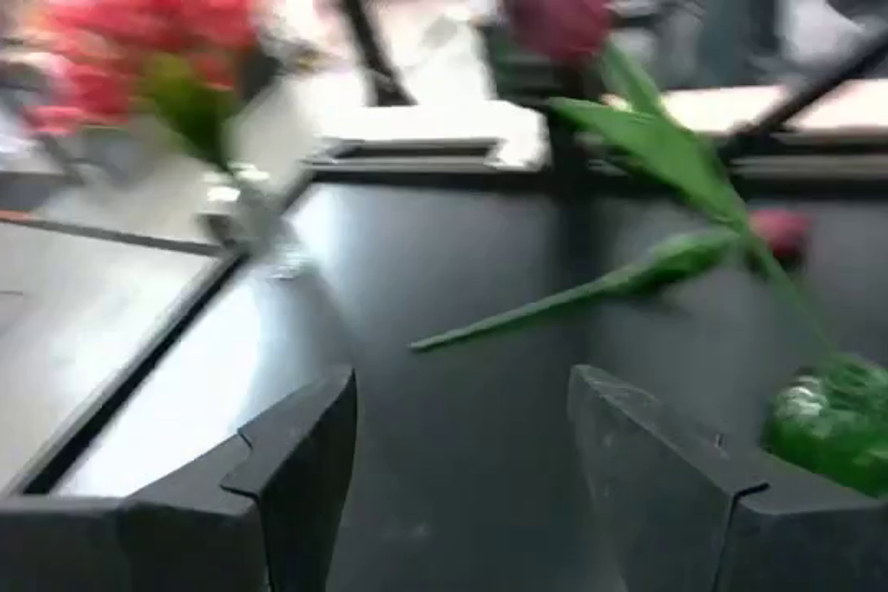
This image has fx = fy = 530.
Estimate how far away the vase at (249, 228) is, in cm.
59.3
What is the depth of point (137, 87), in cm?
43.9
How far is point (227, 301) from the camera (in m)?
0.63
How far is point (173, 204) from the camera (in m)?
2.89
